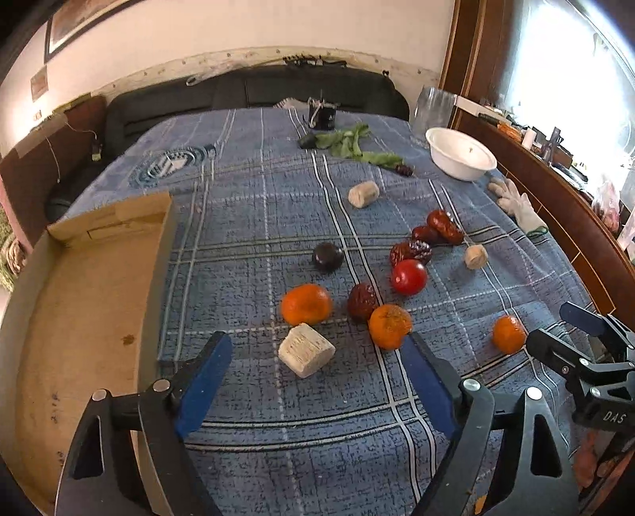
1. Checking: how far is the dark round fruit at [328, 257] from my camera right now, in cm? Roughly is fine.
approximately 20 cm
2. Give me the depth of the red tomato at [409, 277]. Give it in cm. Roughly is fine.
approximately 18 cm
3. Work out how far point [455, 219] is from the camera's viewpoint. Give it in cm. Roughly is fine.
approximately 28 cm
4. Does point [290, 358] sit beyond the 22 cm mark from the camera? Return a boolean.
false
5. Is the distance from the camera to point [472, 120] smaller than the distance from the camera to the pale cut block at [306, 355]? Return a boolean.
false
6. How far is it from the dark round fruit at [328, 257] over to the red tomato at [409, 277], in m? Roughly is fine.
approximately 0.07 m
